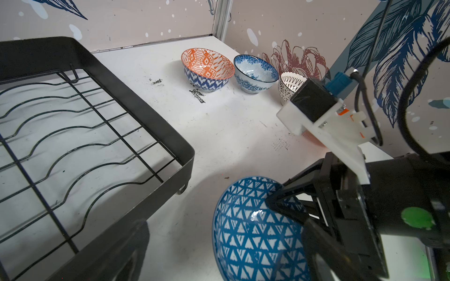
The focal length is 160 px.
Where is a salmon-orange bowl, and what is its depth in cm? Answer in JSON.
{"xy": [208, 67], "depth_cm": 39.6}
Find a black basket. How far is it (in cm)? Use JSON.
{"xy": [54, 59], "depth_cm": 24.5}
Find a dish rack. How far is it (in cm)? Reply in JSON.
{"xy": [96, 161], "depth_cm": 20.8}
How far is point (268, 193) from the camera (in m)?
0.20
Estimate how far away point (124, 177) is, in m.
0.21
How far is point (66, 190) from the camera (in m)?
0.18
